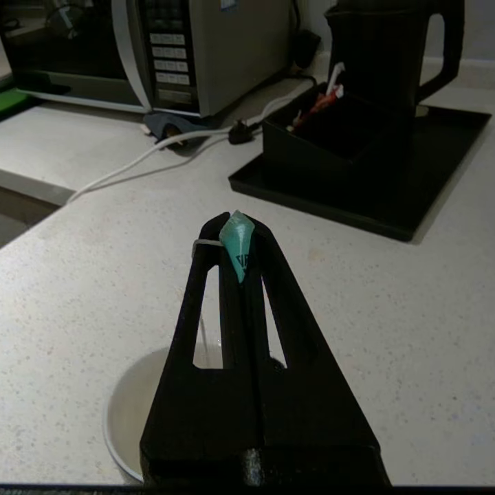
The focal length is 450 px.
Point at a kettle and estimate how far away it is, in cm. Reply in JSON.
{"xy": [377, 26], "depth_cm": 57.5}
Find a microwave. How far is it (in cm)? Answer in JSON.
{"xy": [136, 56], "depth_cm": 71.5}
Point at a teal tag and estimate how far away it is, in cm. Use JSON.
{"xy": [237, 231], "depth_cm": 10.6}
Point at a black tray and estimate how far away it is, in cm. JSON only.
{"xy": [380, 200], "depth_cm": 53.8}
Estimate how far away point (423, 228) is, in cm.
50.3
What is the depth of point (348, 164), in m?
0.505
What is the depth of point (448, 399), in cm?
34.0
